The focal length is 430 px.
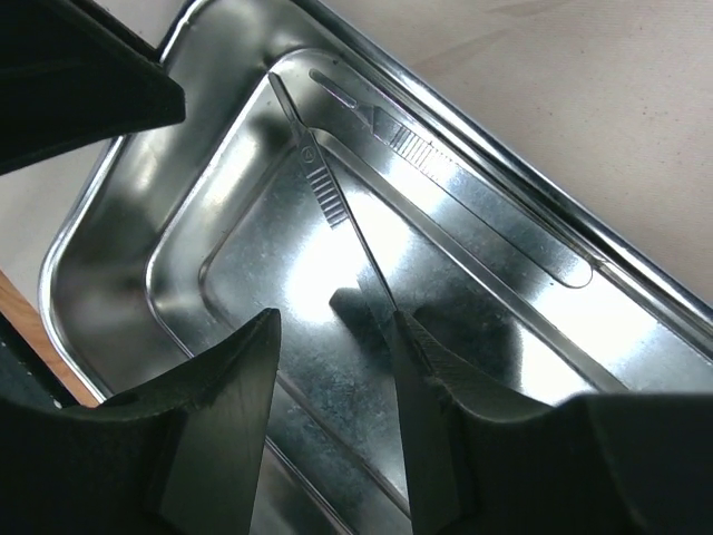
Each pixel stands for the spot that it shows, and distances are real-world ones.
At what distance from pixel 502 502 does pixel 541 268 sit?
4.22 inches

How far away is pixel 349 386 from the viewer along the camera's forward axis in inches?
6.87

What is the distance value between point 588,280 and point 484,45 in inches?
3.37

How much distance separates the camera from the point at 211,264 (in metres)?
0.192

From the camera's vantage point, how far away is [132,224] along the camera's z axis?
183 mm

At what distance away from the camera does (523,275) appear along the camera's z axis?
0.148 meters

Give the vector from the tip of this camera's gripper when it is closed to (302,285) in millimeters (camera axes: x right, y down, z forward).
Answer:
(-14, -11, 28)

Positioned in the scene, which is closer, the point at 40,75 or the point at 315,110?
the point at 40,75

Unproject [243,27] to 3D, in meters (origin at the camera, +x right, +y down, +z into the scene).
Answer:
(-0.038, -0.082, 0.149)

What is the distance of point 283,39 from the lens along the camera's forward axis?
16.5 cm

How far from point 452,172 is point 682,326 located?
0.087 meters

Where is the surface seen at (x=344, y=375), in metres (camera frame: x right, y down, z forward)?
(-0.003, 0.044, 0.175)

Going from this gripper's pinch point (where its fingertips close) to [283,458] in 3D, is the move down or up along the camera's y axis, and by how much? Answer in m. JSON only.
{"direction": "down", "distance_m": 0.064}

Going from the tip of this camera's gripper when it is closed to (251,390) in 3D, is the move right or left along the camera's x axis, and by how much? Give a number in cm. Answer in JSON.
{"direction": "left", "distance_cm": 2.0}

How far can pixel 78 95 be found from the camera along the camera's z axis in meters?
0.123

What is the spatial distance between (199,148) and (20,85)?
7.2 centimetres

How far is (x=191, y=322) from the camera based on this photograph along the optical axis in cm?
20.0

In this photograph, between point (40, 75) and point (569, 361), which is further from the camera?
point (569, 361)

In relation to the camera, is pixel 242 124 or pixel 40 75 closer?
pixel 40 75

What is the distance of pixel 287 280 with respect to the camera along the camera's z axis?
0.180 meters

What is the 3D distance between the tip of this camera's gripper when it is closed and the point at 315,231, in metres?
0.042

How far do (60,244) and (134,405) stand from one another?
0.405 ft

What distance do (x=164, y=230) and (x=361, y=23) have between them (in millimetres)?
122

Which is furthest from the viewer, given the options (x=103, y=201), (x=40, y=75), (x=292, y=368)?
(x=292, y=368)

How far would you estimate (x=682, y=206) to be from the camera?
5.11 inches

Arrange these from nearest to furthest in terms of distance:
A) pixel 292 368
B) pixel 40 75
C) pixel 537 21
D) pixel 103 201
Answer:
pixel 40 75, pixel 537 21, pixel 103 201, pixel 292 368

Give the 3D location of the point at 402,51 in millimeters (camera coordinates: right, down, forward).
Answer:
(18, -76, 154)
